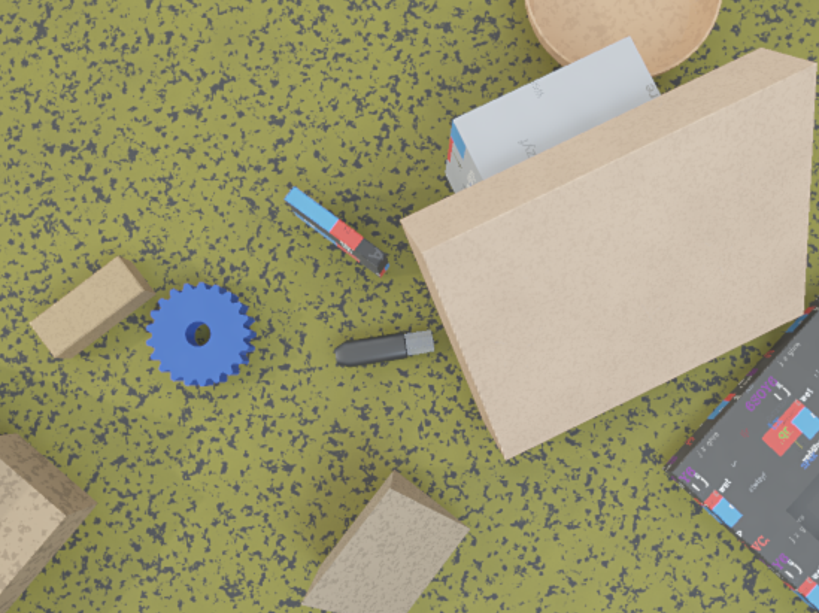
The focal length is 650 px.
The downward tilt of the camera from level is 84 deg.
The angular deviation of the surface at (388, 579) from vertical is 41 deg.
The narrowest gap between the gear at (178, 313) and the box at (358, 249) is 5.6 cm.
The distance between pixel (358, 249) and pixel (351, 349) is 5.6 cm.
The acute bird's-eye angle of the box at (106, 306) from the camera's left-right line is 38 deg.
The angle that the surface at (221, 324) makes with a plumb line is 90 deg.
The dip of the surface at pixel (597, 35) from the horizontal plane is 0 deg.
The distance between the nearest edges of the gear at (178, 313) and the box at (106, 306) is 0.9 cm.
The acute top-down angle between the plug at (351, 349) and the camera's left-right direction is 9 deg.
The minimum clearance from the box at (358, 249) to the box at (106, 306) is 9.0 cm.
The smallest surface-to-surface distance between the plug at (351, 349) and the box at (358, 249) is 3.2 cm.
